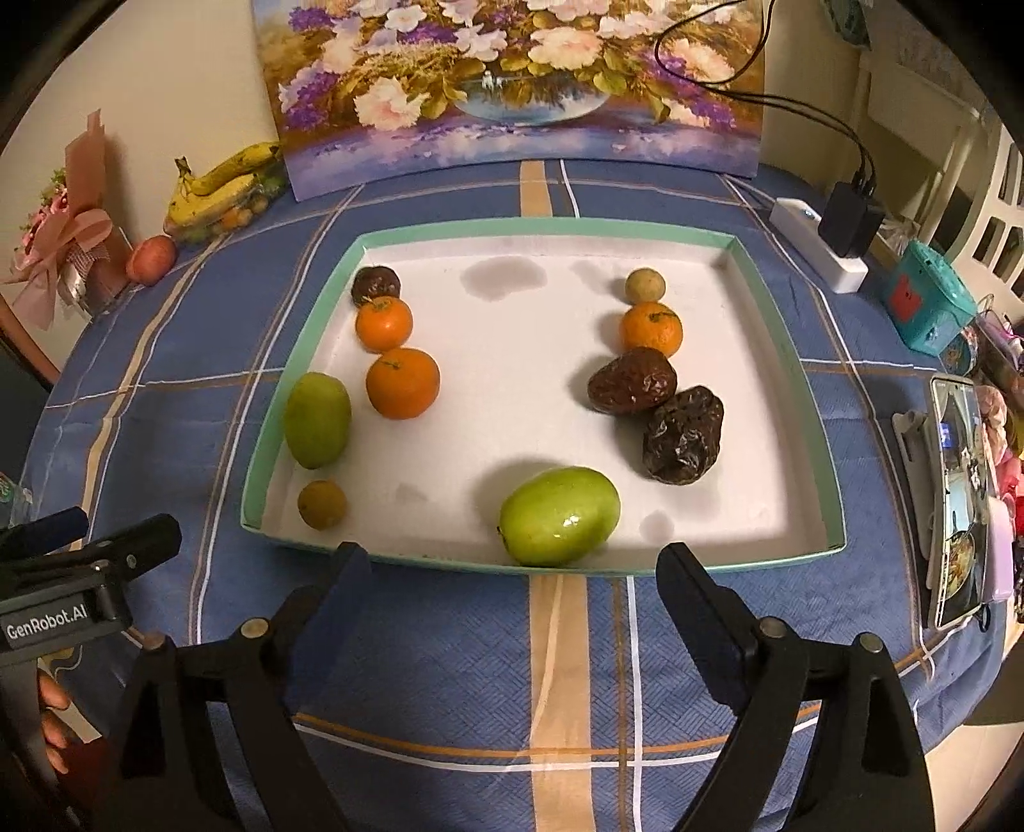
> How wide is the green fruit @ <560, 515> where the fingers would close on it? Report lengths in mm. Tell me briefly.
About 48 millimetres.
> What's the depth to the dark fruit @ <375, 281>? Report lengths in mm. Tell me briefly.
226 millimetres.
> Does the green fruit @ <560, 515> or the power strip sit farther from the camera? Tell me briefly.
The power strip.
